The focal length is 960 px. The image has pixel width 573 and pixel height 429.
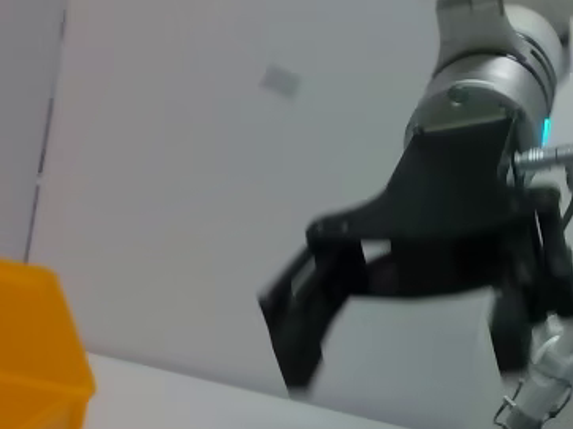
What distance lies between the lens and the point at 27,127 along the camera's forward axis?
2.816 ft

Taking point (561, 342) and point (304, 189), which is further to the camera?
point (561, 342)

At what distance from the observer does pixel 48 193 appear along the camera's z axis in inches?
34.77

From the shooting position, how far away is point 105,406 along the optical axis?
0.727 meters

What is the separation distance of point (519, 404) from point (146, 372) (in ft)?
4.568

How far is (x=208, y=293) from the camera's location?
2.813 ft

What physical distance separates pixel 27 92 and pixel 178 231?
0.171 m

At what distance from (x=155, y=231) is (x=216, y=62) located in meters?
0.158

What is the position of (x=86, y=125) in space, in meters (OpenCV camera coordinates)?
(-0.175, -0.078, 0.872)

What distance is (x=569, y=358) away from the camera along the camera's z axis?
1.930 metres

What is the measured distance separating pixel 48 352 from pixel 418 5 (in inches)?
17.09

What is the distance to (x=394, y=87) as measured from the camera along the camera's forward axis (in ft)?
2.667

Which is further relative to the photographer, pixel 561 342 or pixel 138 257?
pixel 561 342

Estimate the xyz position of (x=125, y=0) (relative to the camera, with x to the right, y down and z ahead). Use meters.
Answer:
(-0.138, -0.184, 0.858)

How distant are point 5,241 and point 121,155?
0.124 m

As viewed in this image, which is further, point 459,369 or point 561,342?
point 561,342

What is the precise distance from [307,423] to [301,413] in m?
0.028

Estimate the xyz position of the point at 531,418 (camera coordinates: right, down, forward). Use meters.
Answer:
(0.527, 0.442, 2.039)

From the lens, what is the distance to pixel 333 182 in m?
0.828

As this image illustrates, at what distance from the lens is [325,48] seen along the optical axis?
823 millimetres

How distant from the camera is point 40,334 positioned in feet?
1.789
